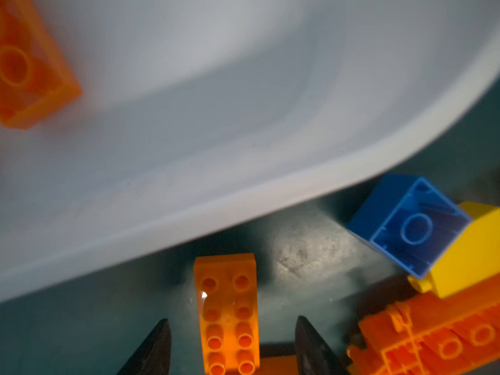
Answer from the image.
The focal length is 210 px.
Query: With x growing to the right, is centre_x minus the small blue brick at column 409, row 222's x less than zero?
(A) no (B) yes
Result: (B)
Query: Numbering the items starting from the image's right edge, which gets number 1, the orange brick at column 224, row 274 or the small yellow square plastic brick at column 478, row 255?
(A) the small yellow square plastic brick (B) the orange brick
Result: (A)
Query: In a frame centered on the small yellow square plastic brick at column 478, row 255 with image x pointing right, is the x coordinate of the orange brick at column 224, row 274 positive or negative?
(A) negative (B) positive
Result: (A)
